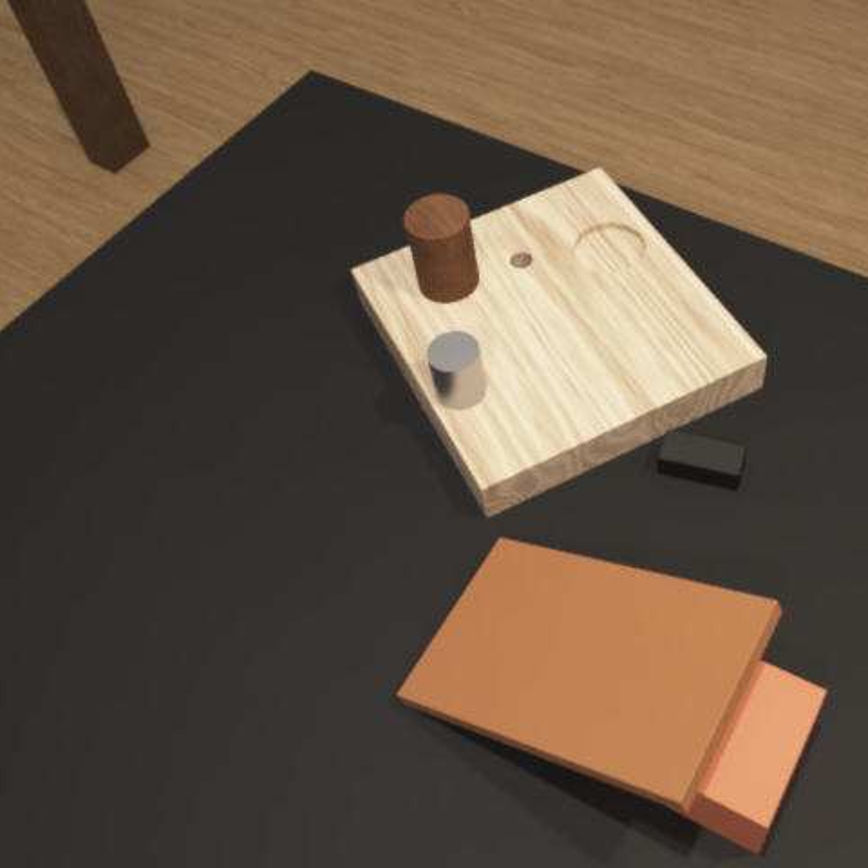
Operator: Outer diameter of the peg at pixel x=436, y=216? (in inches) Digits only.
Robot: 1.7
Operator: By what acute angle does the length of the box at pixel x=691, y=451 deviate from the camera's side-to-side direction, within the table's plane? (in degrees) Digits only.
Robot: 21
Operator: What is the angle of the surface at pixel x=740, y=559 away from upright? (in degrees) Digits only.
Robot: 90
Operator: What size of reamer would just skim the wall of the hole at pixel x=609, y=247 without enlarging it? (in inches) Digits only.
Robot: 2.0
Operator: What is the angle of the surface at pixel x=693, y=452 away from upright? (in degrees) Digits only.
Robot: 89
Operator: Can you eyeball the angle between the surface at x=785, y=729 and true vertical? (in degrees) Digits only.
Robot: 90
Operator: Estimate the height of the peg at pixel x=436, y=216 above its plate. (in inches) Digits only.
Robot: 2.3
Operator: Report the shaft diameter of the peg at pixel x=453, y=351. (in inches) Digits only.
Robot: 1.3
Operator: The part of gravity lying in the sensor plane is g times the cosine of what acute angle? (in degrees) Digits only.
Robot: 53
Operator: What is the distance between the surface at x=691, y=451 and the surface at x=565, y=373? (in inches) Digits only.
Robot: 3.7
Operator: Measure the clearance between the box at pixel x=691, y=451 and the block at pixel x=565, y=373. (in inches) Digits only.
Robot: 0.3
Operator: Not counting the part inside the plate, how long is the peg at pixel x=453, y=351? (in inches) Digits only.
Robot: 1.5
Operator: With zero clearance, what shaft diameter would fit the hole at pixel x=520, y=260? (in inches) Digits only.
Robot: 0.6
